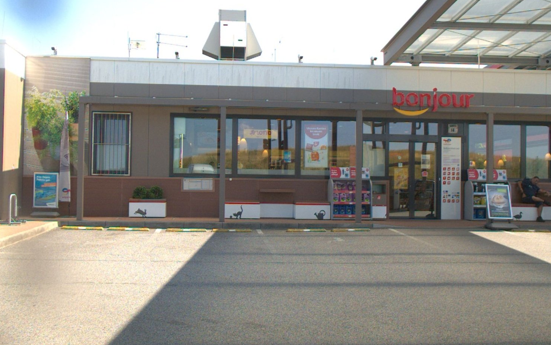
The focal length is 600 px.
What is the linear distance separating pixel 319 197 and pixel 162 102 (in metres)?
5.32

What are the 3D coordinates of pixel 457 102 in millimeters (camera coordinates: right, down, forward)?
(4968, -1828, 16652)

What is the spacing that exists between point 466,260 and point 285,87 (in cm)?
846

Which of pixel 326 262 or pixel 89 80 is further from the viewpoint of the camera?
pixel 89 80

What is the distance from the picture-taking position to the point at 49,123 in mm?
16872

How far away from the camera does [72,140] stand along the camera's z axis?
17.0m

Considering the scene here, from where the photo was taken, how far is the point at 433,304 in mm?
7142

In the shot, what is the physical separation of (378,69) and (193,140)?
7.19m

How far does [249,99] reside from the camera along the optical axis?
17.6m

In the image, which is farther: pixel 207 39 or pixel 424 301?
pixel 207 39

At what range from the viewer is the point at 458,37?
60.1 feet

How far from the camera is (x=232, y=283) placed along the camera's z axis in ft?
27.2

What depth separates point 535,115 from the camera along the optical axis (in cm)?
1865

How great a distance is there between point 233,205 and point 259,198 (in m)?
0.94

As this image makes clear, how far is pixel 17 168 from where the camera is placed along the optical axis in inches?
645

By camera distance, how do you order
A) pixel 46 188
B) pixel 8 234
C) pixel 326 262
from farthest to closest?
1. pixel 46 188
2. pixel 8 234
3. pixel 326 262

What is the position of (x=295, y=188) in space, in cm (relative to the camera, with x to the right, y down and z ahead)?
(59, 46, 1764)

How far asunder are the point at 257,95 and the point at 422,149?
782 centimetres

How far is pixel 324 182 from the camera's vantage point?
702 inches

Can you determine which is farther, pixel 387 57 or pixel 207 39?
pixel 207 39

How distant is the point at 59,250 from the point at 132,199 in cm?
569

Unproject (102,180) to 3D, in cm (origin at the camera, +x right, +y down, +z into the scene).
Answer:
(-492, 23, 1704)

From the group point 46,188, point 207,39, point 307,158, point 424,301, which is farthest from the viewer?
point 207,39
